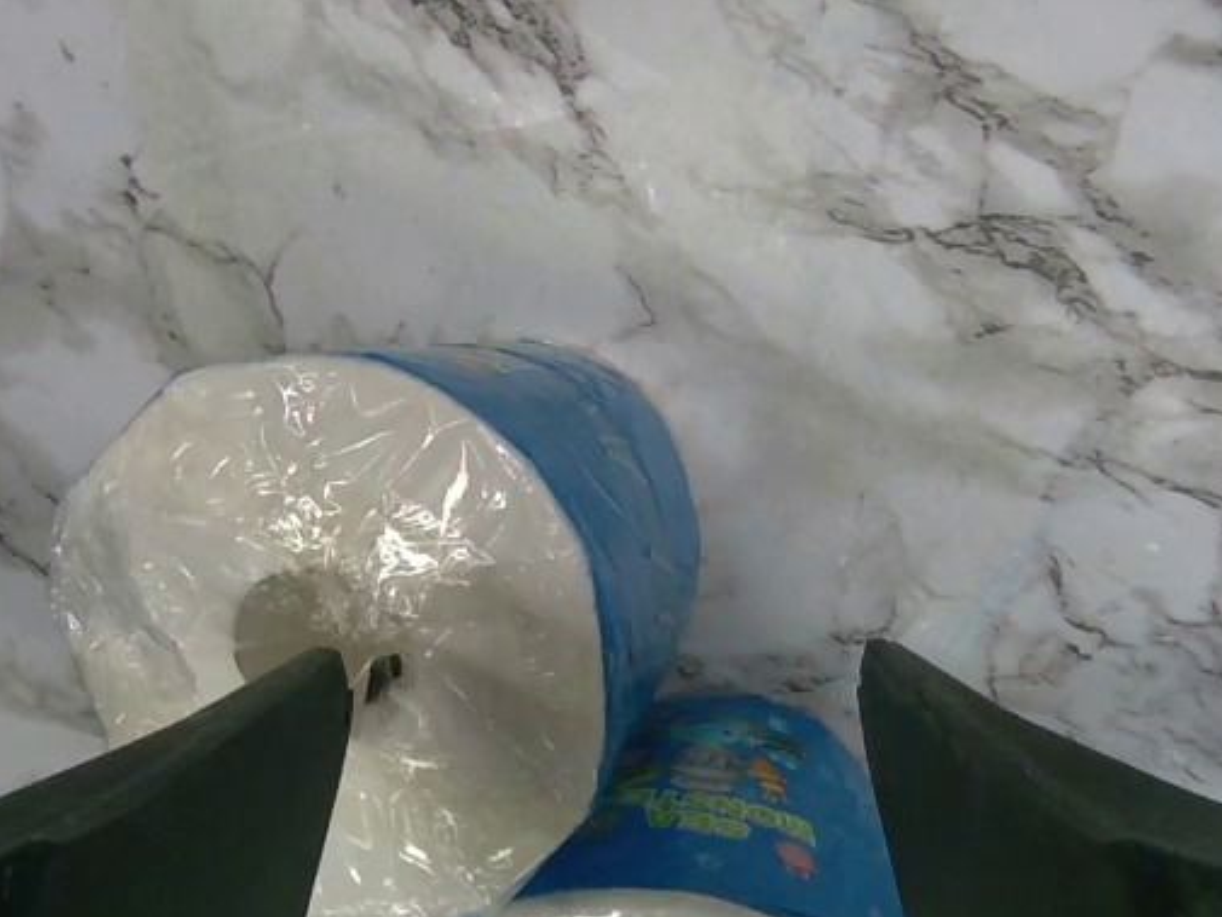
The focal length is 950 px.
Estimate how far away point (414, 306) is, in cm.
26.0
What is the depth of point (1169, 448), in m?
0.229
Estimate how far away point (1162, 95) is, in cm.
21.3
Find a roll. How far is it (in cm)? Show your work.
Pixel: (463, 514)
Opposite edges: (167, 387), (608, 769)
Size in pixels = √((608 − 167)² + (769 − 387)²) = 583 px
Actual size ≈ 10.2 cm
Distance = focal length × actual size ÷ size in pixels = 950 × 10.2 ÷ 583 = 16.6 cm
